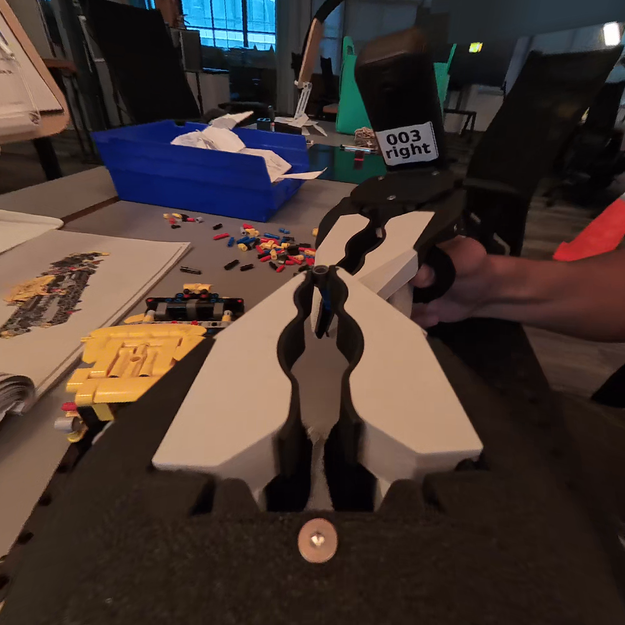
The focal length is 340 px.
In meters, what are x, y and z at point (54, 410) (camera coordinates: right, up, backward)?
(-0.178, -0.067, -0.243)

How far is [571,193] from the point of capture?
10.924 feet

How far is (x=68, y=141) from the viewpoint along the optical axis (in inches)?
148.75

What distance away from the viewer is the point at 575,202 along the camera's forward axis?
10.591ft

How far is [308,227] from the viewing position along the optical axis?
53.2 centimetres

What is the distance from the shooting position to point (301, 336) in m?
0.105

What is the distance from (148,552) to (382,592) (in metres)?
0.033

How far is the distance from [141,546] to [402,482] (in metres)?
0.042

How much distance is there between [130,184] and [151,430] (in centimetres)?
60.0

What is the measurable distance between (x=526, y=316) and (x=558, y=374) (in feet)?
4.129

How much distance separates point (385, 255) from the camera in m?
0.175

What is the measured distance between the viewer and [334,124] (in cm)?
156.8

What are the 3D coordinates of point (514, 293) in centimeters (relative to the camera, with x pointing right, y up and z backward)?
(18.0, 1.7, -29.0)

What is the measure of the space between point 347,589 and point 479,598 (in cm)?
1.7

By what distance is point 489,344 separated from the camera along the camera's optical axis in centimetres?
29.2

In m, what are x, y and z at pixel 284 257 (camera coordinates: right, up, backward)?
(-0.034, 0.072, -0.435)

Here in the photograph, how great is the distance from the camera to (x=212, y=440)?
6.9cm

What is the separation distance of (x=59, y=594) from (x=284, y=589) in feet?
0.105
